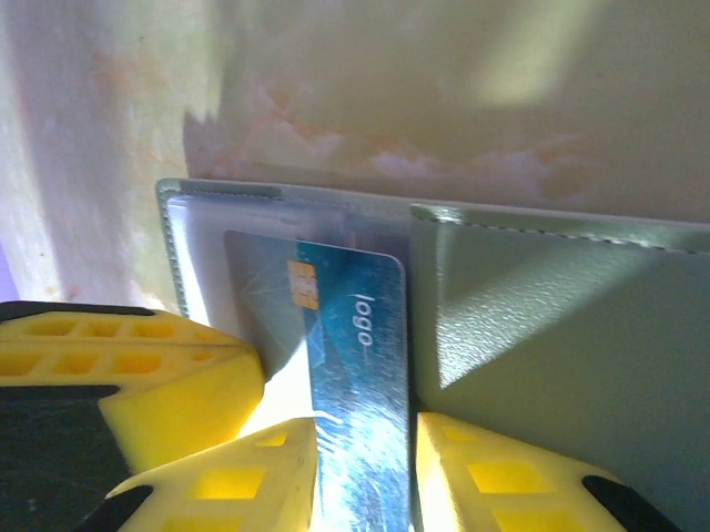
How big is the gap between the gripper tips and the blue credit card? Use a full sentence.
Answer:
The gap from the gripper tips to the blue credit card is around 3.0 cm.
